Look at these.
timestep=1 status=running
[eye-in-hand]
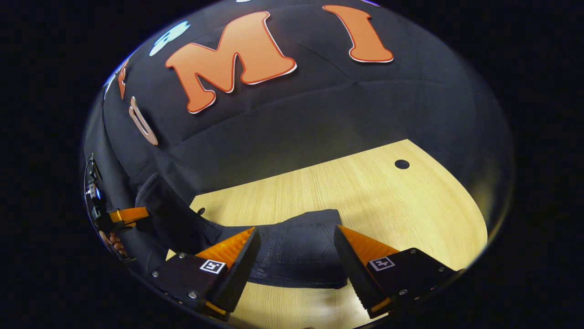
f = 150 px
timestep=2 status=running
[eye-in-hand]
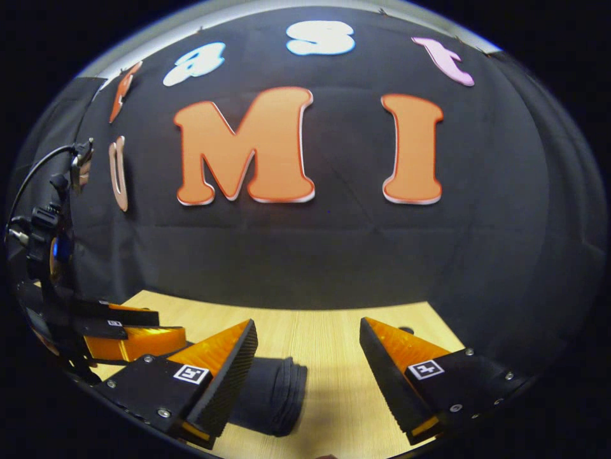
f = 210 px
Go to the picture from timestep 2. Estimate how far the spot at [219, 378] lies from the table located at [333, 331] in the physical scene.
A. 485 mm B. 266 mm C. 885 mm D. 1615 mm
A
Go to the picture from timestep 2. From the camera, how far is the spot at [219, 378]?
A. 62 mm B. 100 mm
A
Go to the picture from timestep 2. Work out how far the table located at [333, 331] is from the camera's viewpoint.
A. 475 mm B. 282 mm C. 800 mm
A
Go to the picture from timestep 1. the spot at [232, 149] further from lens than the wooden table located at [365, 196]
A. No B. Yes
B
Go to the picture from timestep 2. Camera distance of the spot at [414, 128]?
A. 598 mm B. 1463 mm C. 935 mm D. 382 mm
D
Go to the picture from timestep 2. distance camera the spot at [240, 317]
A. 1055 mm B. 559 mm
B
